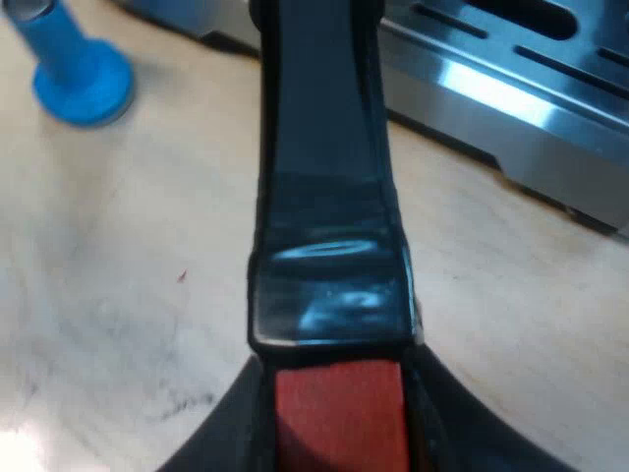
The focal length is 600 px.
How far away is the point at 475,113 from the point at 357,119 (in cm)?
18.4

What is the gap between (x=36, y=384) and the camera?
272 mm

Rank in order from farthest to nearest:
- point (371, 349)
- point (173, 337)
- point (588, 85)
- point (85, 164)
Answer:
point (85, 164) → point (173, 337) → point (588, 85) → point (371, 349)

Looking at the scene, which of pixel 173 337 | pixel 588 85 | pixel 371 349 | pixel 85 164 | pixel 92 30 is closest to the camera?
pixel 371 349

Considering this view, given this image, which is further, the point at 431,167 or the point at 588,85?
the point at 431,167

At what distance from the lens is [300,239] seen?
0.303ft

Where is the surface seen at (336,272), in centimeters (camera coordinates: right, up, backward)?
(0.2, -0.4, -9.1)

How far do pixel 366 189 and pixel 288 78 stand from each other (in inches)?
0.93

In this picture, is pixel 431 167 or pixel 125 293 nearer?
pixel 125 293

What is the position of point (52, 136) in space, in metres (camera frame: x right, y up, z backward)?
(-0.140, 0.057, -0.313)

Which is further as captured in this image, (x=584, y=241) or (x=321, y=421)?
(x=584, y=241)

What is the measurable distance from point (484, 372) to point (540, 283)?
5.2cm

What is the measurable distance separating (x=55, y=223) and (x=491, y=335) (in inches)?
8.55

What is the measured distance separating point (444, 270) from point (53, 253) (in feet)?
0.62

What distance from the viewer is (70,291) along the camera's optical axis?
0.940 feet

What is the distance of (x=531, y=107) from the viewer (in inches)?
10.14

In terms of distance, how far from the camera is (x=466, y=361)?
0.28m

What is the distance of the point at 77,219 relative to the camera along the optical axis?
0.978 feet

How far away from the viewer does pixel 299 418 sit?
3.56 inches

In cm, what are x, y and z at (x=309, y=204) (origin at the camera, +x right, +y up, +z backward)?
(-0.2, 0.7, -9.4)

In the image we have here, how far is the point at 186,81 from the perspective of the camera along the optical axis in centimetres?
32.4

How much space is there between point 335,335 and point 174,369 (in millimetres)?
203

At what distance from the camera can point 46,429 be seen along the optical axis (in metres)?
0.27
